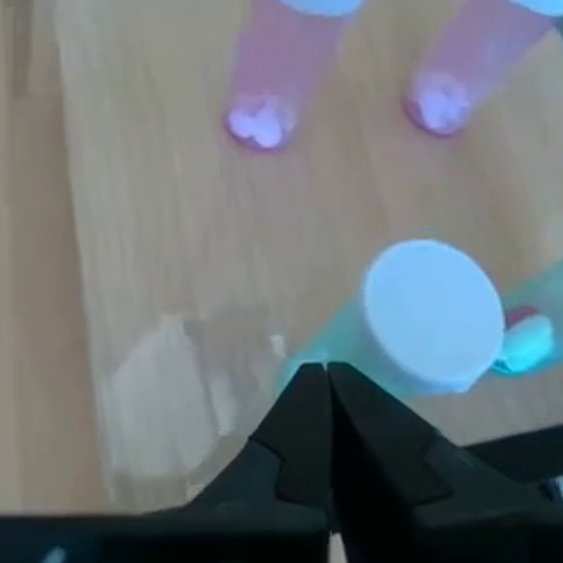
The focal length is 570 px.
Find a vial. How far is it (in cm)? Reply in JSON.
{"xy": [304, 7], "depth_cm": 12.7}
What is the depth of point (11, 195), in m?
0.306
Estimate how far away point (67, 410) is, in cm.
27.3
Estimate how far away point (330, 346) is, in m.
0.117
